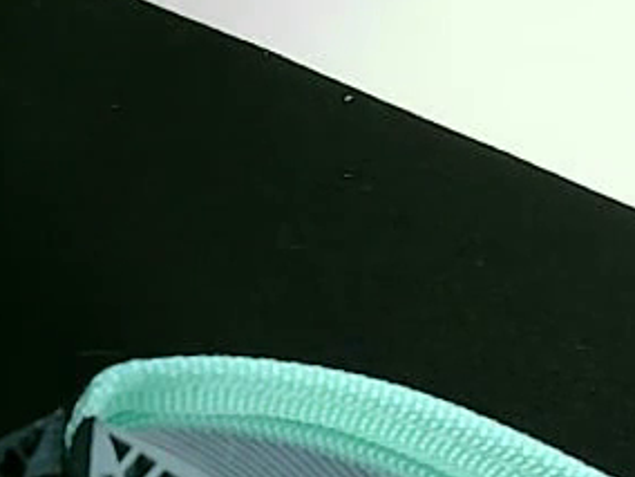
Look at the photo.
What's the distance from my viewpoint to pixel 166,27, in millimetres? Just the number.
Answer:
244
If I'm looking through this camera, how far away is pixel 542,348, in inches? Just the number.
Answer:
10.0
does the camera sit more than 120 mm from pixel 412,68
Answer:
Yes
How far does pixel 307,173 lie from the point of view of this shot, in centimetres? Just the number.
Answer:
24.6
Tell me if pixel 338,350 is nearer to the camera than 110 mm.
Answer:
No
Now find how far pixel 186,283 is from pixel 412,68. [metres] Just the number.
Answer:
0.080
